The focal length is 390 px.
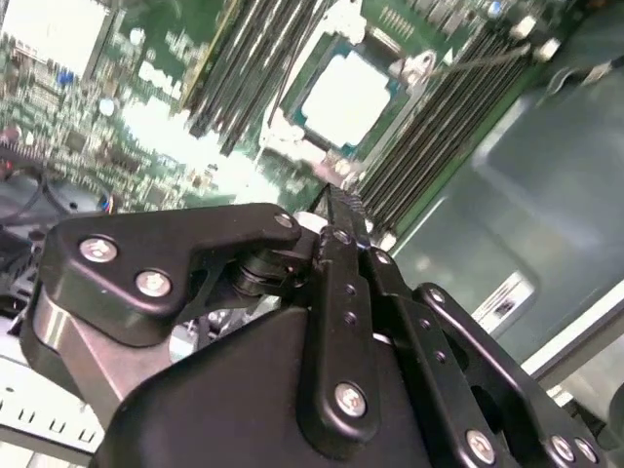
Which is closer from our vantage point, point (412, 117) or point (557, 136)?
point (557, 136)

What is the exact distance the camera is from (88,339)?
67 mm

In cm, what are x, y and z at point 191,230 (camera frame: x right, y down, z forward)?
(-2.8, 0.0, 9.1)

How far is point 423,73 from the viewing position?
0.235 meters

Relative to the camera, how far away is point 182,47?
0.226 m

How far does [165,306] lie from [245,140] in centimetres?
19.8

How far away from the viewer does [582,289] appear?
14.6 centimetres

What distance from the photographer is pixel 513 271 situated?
0.185 meters

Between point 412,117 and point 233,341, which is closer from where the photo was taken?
point 233,341

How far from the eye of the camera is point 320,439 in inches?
2.37

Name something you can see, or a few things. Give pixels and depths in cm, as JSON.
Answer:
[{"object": "cpu", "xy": [347, 98], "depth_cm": 23.5}]

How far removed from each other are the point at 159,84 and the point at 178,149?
41mm

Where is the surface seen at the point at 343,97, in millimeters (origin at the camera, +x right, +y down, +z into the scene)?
(20, -81, 235)

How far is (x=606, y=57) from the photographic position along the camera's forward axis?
0.655ft

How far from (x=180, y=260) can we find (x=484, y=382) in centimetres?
8.5

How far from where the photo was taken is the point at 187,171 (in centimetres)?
26.0

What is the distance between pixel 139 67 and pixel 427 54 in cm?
17.3

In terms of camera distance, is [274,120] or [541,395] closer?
[541,395]
